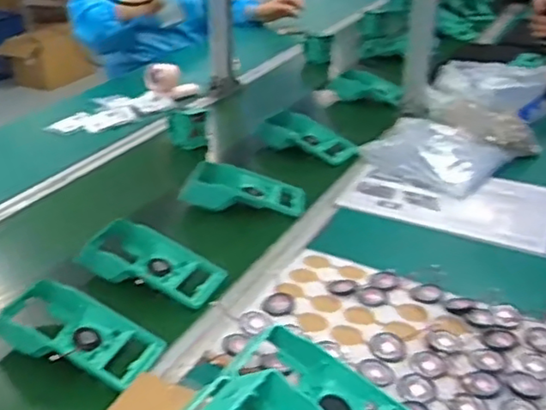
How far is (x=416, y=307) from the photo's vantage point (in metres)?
0.756

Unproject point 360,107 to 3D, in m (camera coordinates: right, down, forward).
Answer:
(0.200, -0.226, 1.501)

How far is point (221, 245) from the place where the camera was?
1050 mm

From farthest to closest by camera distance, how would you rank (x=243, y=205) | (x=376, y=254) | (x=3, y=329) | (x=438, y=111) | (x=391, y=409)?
(x=438, y=111)
(x=376, y=254)
(x=243, y=205)
(x=3, y=329)
(x=391, y=409)

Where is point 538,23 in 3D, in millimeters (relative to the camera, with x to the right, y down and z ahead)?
(586, -403, 1493)

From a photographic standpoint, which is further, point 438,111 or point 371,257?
point 438,111

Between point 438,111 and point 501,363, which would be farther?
point 438,111

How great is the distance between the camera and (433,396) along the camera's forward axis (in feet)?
2.050

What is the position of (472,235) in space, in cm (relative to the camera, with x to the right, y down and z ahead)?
(28.7, 4.6, 95.2)

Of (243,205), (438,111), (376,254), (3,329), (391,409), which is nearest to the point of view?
(391,409)

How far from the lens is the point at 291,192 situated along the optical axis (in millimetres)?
1021

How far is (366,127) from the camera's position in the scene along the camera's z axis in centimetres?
151.5

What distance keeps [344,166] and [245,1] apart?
1.199 meters

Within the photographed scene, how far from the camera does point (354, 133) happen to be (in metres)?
1.544

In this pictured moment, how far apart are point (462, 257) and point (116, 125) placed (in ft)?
2.604

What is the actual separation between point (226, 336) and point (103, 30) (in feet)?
4.238

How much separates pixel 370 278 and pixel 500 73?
0.538 m

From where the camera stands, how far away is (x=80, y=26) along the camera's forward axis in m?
1.760

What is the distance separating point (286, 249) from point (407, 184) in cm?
31.2

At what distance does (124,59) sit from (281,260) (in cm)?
138.6

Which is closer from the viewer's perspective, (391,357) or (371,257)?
(391,357)

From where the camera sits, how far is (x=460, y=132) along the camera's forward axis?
1134mm

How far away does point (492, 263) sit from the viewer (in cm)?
99.1
